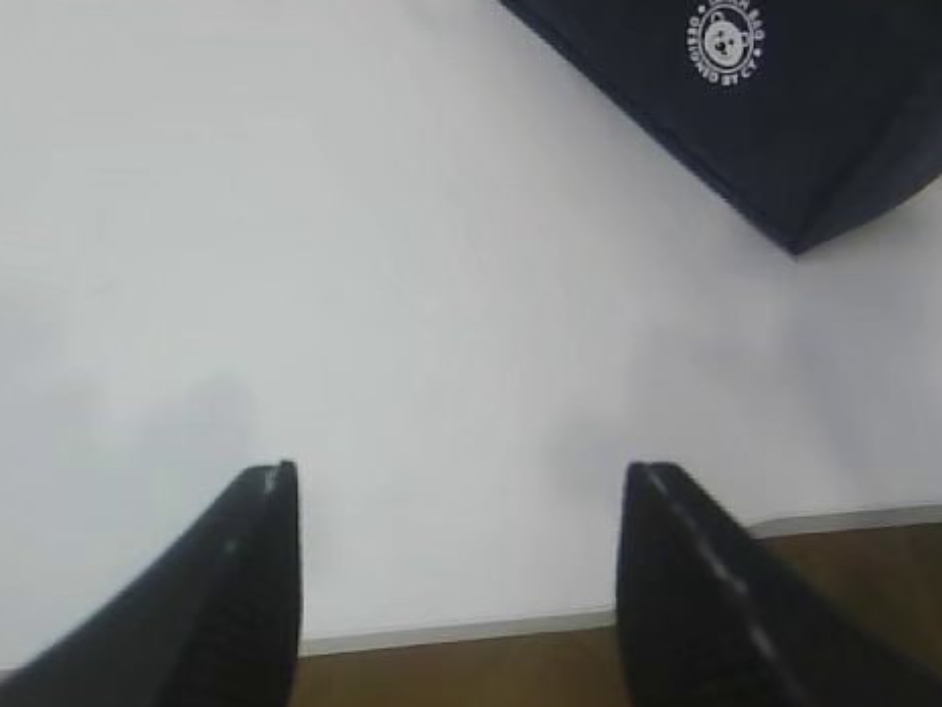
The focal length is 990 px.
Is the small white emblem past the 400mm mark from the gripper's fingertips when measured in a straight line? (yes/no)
no

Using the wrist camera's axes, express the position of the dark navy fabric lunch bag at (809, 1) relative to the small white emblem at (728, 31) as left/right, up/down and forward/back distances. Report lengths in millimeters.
16mm right, 2mm up, 30mm back

